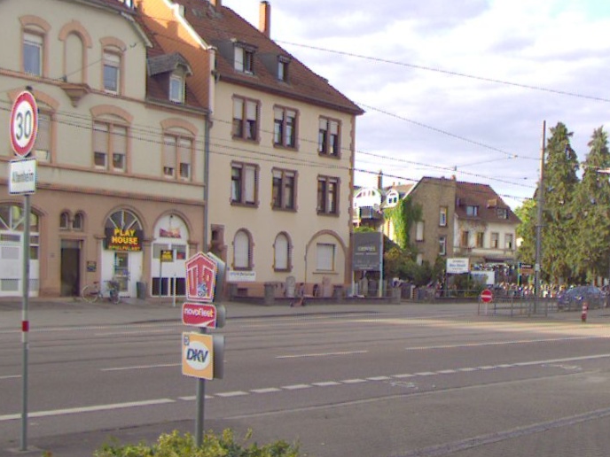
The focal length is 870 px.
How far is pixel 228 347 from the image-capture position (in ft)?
61.2

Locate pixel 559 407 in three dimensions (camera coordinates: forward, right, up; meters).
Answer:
(11.65, 3.45, -2.34)

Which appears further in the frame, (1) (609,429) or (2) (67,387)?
(2) (67,387)

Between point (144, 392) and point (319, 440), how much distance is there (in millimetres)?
3931

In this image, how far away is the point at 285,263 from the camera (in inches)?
1955

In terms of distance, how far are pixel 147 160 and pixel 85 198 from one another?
4049 millimetres

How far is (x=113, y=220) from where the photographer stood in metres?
41.0

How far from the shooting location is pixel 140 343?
63.6ft

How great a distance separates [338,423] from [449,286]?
173 feet

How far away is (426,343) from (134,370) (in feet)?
29.9

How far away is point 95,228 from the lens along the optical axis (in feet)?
131

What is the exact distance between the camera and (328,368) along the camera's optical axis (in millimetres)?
15857

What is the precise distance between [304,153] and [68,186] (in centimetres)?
1612

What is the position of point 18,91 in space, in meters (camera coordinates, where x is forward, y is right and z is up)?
(8.50, -2.73, 1.24)

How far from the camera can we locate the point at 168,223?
43510 mm

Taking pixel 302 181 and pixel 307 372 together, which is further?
pixel 302 181

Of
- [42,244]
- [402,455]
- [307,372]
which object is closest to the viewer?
[402,455]

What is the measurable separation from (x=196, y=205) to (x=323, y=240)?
10.5 m

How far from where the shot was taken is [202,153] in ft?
148

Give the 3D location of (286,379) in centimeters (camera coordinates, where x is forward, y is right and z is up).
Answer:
(1424, -30, -239)

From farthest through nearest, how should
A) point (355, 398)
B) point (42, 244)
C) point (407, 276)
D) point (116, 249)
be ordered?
1. point (407, 276)
2. point (116, 249)
3. point (42, 244)
4. point (355, 398)

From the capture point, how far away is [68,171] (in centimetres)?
3909

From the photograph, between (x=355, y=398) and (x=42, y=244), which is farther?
(x=42, y=244)
